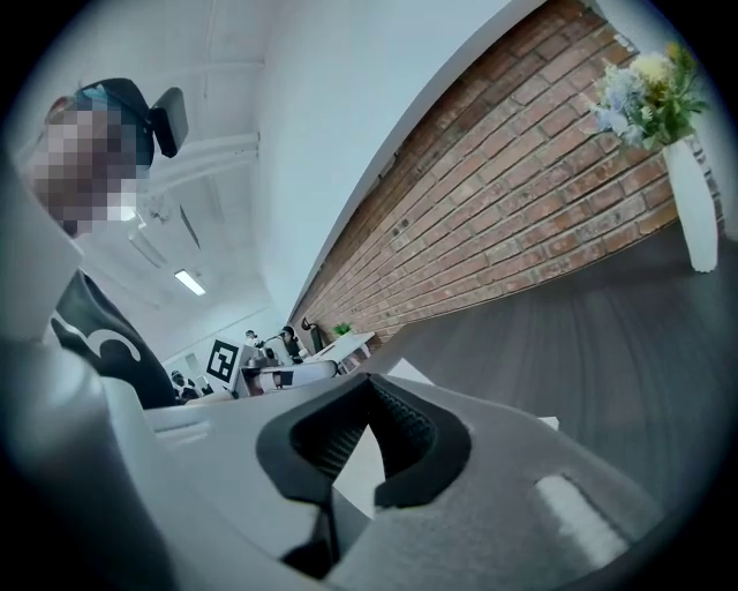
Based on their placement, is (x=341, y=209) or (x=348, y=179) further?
(x=341, y=209)

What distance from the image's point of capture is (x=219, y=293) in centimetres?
366.4

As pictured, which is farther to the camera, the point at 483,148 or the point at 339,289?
the point at 339,289

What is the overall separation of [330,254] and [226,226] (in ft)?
7.660

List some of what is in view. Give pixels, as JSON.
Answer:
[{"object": "vase", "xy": [694, 209]}]

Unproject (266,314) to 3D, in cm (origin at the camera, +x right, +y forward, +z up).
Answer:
(-261.1, 404.7, -60.2)

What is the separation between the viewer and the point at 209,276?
3014 mm

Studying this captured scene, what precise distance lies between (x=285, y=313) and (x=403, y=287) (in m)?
3.087

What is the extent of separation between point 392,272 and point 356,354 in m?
0.736

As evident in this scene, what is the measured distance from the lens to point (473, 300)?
2.094 feet

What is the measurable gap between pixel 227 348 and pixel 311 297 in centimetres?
193.6

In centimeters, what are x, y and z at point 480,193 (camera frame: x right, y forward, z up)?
(35.1, 46.4, 31.1)

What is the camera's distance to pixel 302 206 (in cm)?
105.4

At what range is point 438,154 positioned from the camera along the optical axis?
493 millimetres

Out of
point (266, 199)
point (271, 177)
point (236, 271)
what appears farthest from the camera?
point (236, 271)

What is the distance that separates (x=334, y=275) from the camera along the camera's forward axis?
1392 millimetres

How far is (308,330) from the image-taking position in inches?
100.63

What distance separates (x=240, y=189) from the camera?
1.846 metres
